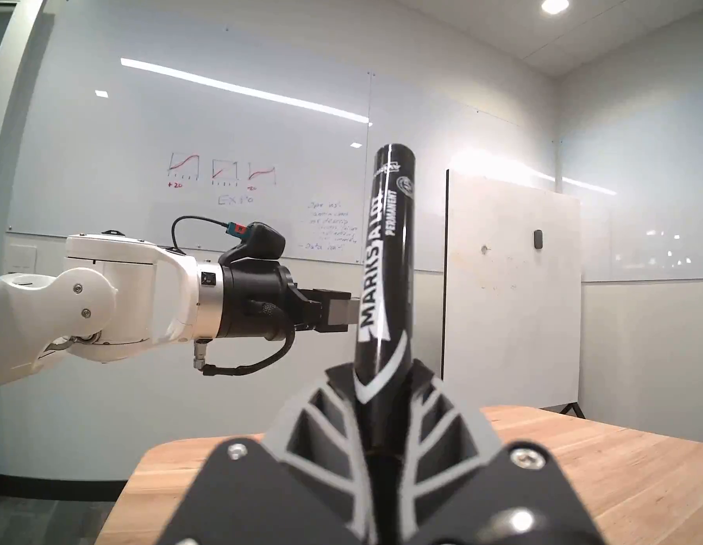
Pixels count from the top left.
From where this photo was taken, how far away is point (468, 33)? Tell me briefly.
Along the camera's viewing axis, point (468, 33) is 2.62 m out.
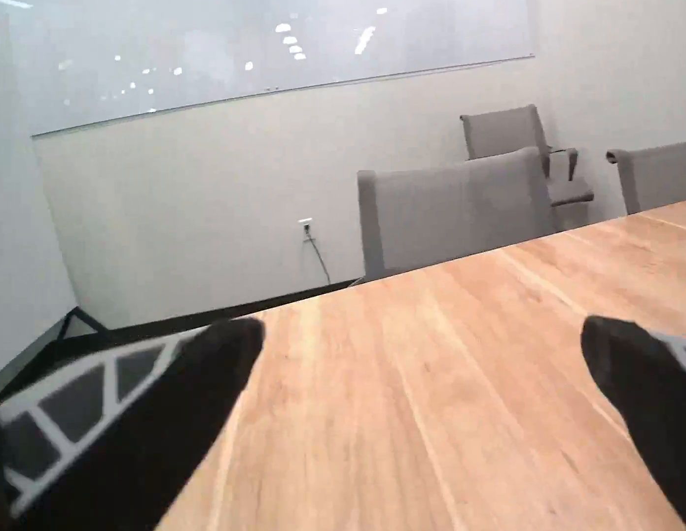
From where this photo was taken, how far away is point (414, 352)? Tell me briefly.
Along the camera's viewing axis, point (414, 352) is 0.63 m out.
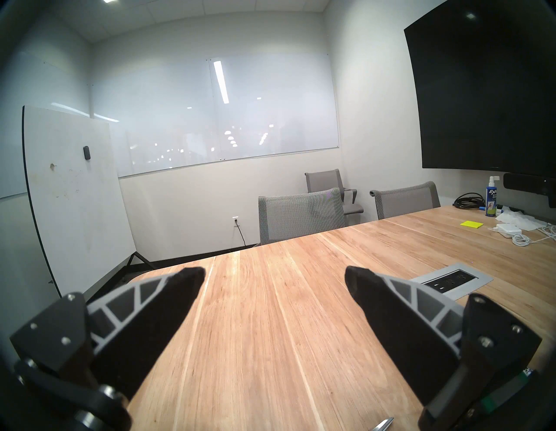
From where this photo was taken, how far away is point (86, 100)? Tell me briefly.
Along the camera's viewing axis, point (86, 100) is 1.99 m out.
